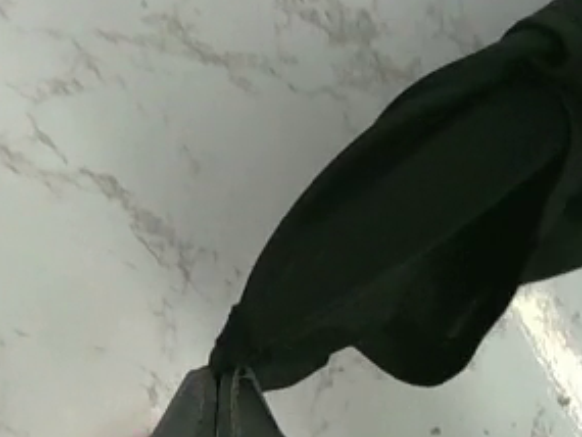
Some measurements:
<question>Need depth of the spot at (315, 386) from the camera.</question>
<answer>The camera is 0.438 m from the spot at (315, 386).</answer>
<question>Looking at this photo, what's the depth of the spot at (41, 221)?</question>
<answer>0.450 m, roughly.</answer>
<question>How far back from the lens is the spot at (301, 403)?</question>
<answer>The camera is 0.436 m from the spot at (301, 403).</answer>
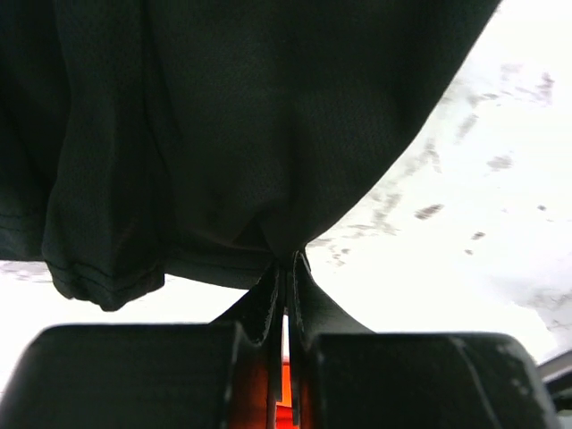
<question>Need depth of the spot at (34, 165) from the camera.</question>
<answer>The camera is 0.117 m from the spot at (34, 165).</answer>
<question>Looking at this photo, what's the depth of the spot at (437, 172)?</question>
<answer>0.129 m, roughly.</answer>
<question>How far back from the lens is the spot at (251, 115)?</question>
<answer>The camera is 0.106 m from the spot at (251, 115).</answer>
